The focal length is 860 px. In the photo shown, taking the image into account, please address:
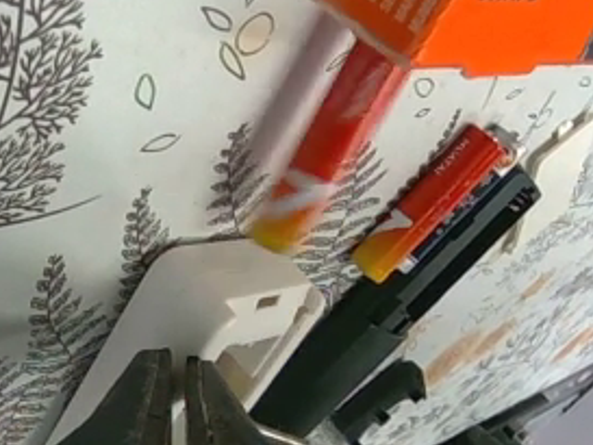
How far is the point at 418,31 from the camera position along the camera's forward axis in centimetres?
10.9

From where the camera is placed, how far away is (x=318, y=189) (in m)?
0.158

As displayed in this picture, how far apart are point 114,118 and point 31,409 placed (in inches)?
2.79

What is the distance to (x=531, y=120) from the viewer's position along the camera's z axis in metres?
0.234

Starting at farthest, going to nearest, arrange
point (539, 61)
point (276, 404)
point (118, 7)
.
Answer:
point (276, 404) > point (539, 61) > point (118, 7)

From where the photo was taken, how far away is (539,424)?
88.8 cm

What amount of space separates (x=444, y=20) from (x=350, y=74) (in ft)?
0.129

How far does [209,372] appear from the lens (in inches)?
5.30

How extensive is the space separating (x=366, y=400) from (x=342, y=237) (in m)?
0.134

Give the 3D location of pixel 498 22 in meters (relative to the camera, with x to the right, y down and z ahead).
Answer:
(0.027, -0.027, 0.121)

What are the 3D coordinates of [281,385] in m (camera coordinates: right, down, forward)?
(-0.004, 0.045, 0.234)

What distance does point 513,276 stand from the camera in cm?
34.9

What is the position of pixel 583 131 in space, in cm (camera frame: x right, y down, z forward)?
(8.1, -2.6, 25.6)

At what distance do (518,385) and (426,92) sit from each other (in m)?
0.432

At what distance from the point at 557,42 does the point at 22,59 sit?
8.3 centimetres

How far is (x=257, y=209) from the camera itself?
165mm

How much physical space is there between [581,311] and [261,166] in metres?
0.408

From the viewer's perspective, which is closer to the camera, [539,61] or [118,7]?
[118,7]

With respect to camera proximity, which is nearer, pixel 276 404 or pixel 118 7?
pixel 118 7

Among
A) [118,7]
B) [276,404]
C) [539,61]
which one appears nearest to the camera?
[118,7]

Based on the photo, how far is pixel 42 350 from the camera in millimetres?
148

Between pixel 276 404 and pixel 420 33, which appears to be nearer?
pixel 420 33

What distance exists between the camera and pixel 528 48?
0.134 metres
